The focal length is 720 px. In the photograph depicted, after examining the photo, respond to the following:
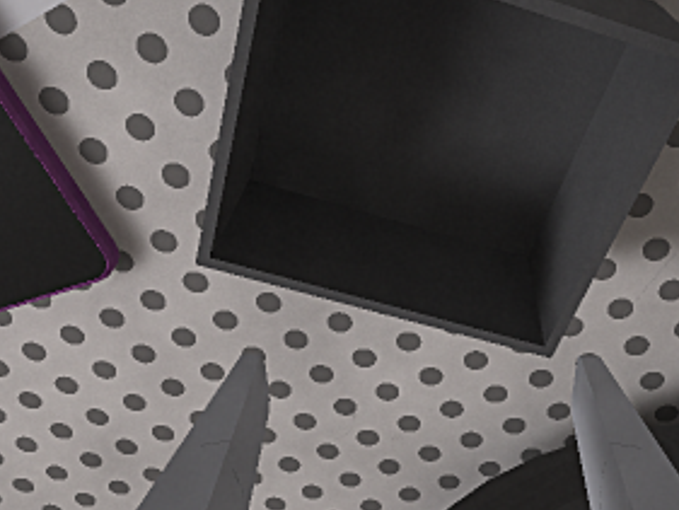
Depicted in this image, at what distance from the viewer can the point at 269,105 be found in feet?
0.730

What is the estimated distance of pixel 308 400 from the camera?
0.956ft

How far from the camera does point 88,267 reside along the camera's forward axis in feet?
0.845

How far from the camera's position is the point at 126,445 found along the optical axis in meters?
0.317

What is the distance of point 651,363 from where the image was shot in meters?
0.262

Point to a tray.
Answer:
(433, 122)

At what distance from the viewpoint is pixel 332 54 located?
0.693ft
